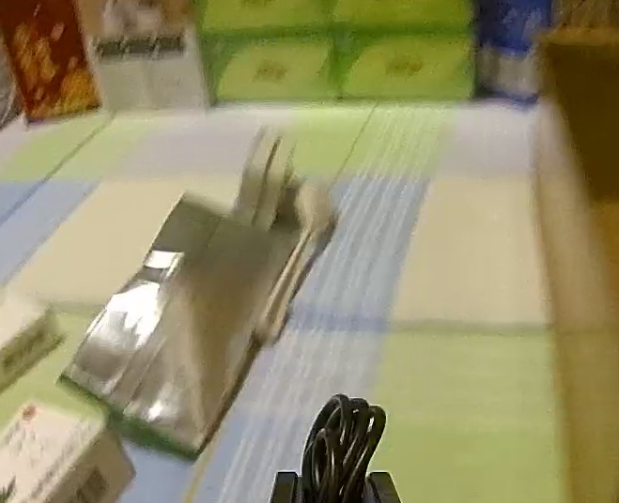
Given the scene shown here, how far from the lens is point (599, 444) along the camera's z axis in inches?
8.48

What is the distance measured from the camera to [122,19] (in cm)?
68.1

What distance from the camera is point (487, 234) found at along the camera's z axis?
1.564 feet

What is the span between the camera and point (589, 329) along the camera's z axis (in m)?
0.246

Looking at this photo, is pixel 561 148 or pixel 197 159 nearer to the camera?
pixel 561 148

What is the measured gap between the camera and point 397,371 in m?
0.379

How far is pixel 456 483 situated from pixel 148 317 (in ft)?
0.595

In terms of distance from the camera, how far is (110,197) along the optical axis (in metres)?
0.595

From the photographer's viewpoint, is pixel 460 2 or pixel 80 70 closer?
pixel 460 2

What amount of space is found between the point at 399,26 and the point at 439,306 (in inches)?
12.47

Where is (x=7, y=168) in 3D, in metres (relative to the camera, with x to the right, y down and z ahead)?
(-0.313, -0.091, 0.683)

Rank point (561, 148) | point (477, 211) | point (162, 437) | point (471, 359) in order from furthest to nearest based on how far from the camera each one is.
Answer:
point (477, 211) → point (471, 359) → point (162, 437) → point (561, 148)

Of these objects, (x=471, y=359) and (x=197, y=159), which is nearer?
(x=471, y=359)

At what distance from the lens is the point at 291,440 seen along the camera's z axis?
348mm

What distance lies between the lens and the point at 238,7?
65.1 cm

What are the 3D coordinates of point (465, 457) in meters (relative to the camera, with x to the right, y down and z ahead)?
(0.075, 0.098, 0.322)

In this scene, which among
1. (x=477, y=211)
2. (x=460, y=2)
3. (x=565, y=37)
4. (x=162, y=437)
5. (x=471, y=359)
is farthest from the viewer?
(x=460, y=2)

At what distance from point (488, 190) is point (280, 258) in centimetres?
17.5

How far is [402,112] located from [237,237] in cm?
27.9

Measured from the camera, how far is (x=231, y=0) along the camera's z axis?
2.127 feet

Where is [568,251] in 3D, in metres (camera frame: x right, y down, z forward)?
(0.113, -0.002, 0.293)

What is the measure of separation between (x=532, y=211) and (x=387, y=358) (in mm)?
181

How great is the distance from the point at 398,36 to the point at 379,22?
0.023 metres
